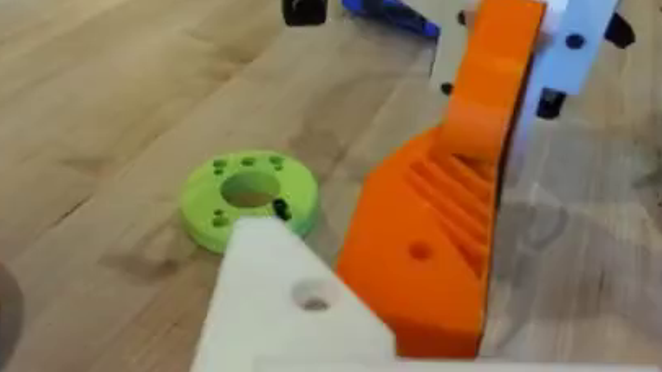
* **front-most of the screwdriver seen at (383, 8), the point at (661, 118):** The point at (661, 118).
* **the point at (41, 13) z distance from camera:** 62.9 cm.
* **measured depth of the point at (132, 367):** 32.4 cm.
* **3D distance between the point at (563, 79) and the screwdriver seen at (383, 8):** 39.3 cm.
